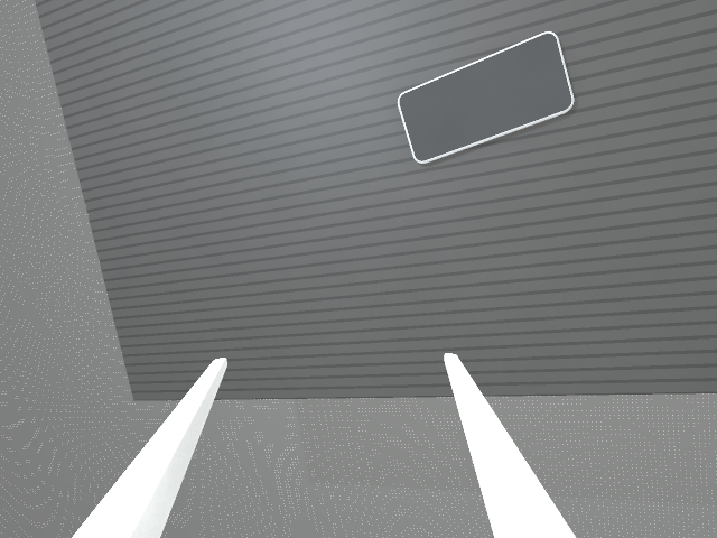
lateral move to align with the phone @ <487, 99>: 13.1 cm to the right
end-effector offset to the point at <391, 6>: 4.4 cm to the right, then 16.9 cm up, then 32.2 cm forward
finger-to-point at <695, 179> gap: 36.4 cm
left/right shift for the point at <309, 91>: 3.9 cm to the left
forward gap from fingertips along the gripper's axis to the phone @ <487, 99>: 26.5 cm
gripper advance to level with the point at <309, 91>: 32.8 cm
